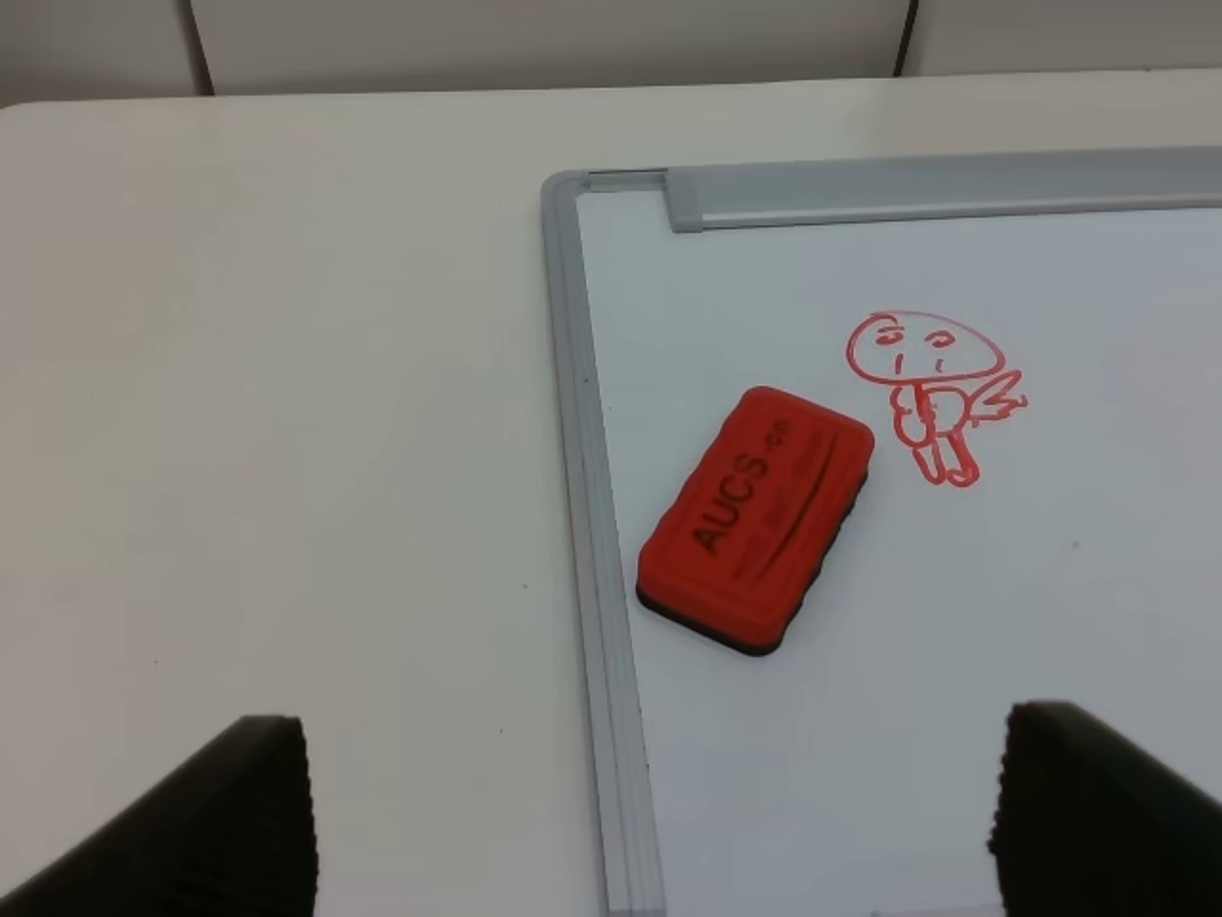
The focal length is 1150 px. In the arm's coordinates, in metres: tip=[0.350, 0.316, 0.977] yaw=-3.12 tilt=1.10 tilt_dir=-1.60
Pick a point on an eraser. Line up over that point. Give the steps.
Eraser: pixel (758, 518)
Where the gripper would land: below the picture
Error right in the picture ≈ 0.069 m
Error up in the picture ≈ 0.205 m
Picture right, in the arm's axes = (cos(yaw), sin(yaw)) = (cos(-3.12), sin(-3.12)) = (-1.000, -0.022)
Picture up, in the arm's axes = (-sin(yaw), cos(yaw)) = (0.022, -1.000)
Move = error right * picture right + error up * picture up = 0.069 * (-1.000, -0.022) + 0.205 * (0.022, -1.000) = (-0.064, -0.207) m
Target = tip + move = (0.350, 0.316) + (-0.064, -0.207) = (0.286, 0.109) m
Distance to move = sqrt((-0.064)^2 + (-0.207)^2) = 0.217 m
Lined up before the move (within 0.02 m)? 0.217 >= 0.02, so no
